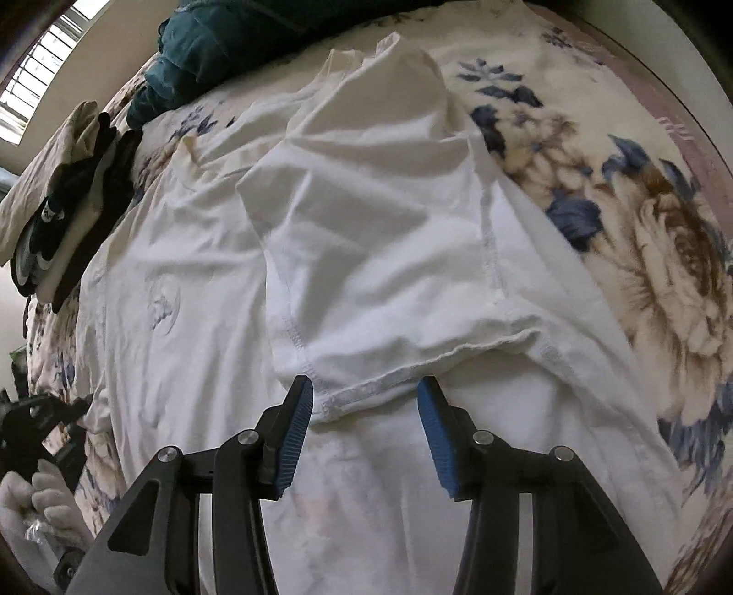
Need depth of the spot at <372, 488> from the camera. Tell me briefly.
Roughly 12.2 cm.

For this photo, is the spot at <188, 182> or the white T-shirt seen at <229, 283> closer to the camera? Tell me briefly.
The white T-shirt seen at <229, 283>.

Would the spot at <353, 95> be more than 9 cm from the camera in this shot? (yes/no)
Yes.

